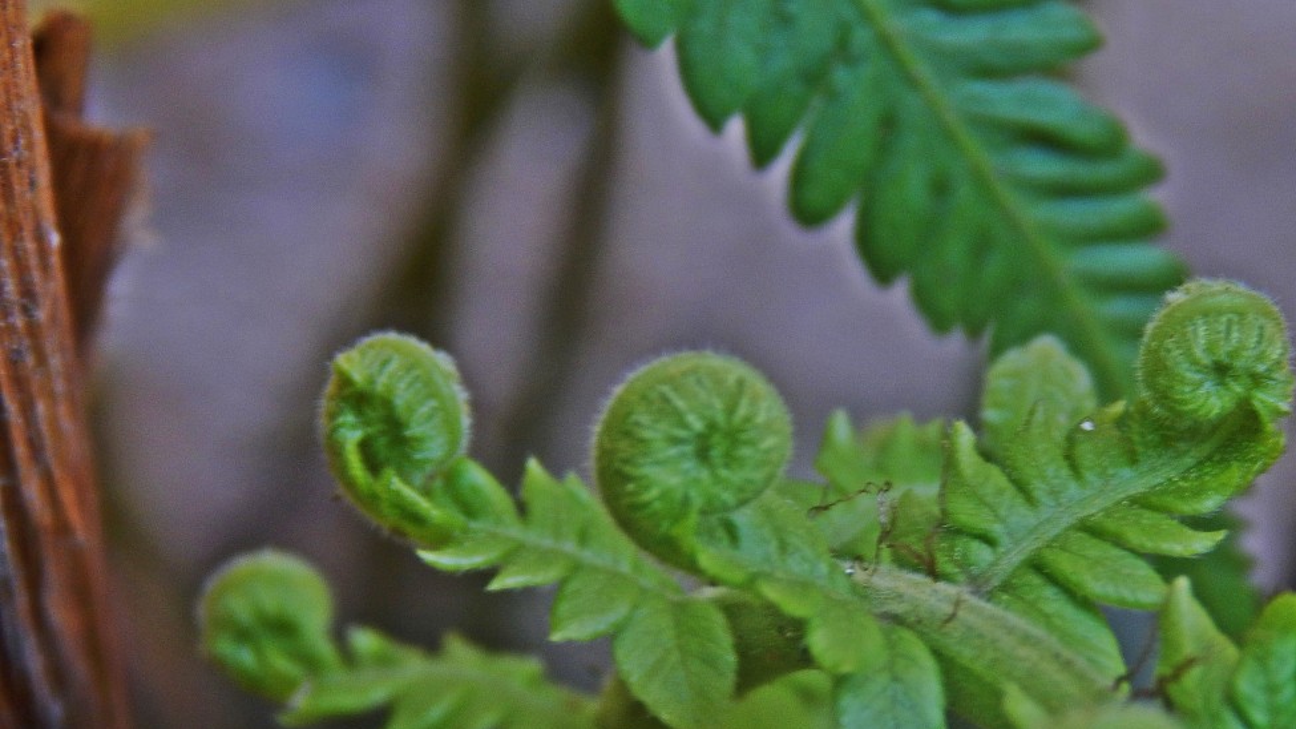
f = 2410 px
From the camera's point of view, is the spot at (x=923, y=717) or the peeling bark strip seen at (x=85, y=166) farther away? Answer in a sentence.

Between the spot at (x=923, y=717) and the peeling bark strip seen at (x=85, y=166), the one that lies farther from the camera is the peeling bark strip seen at (x=85, y=166).

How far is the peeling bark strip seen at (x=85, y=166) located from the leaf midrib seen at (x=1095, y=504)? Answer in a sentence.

The distance separating the peeling bark strip seen at (x=85, y=166) and the leaf midrib seen at (x=1095, y=504) is roughly 6.9cm.

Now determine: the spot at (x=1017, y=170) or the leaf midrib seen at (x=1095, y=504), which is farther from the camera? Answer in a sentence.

Between the leaf midrib seen at (x=1095, y=504) and the spot at (x=1017, y=170), the one that lies farther from the camera is the spot at (x=1017, y=170).

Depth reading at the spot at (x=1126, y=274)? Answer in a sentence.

The spot at (x=1126, y=274) appears at a camera distance of 16.2cm.

